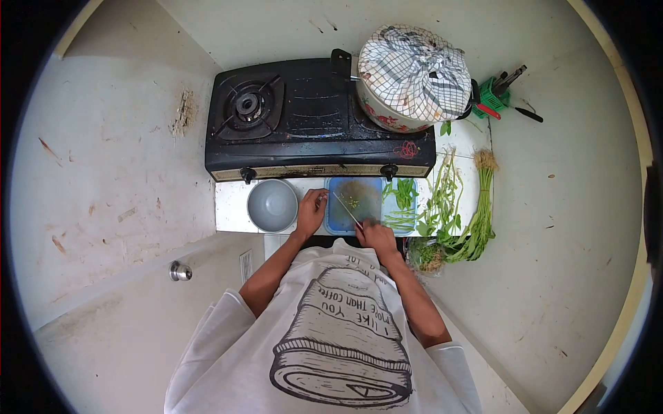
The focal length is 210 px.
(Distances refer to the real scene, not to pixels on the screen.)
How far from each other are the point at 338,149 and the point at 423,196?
34.8 cm

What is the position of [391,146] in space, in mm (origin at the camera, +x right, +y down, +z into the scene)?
(155, -190, 558)

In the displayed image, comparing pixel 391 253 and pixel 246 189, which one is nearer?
pixel 391 253

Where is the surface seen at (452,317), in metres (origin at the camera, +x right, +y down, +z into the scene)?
(0.617, 0.546, 0.910)

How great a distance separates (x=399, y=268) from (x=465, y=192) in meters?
0.450

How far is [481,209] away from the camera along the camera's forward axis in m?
0.674

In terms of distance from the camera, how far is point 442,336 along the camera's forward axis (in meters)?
0.366

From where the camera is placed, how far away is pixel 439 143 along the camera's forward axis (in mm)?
686

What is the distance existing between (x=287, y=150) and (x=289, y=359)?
19.79 inches

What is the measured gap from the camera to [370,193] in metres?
0.667

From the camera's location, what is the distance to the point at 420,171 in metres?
0.622

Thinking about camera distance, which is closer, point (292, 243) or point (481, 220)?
point (292, 243)

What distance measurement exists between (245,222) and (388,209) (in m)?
0.493

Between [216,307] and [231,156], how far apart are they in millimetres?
435

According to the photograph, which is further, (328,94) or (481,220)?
(481,220)

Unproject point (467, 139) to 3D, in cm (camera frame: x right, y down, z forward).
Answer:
(51.5, -29.6, 68.4)

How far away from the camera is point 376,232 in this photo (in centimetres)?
57.4

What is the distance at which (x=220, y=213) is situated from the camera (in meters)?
0.692

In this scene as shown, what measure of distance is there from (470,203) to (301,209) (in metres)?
0.626

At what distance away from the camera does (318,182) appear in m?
0.671

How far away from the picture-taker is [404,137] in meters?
0.557
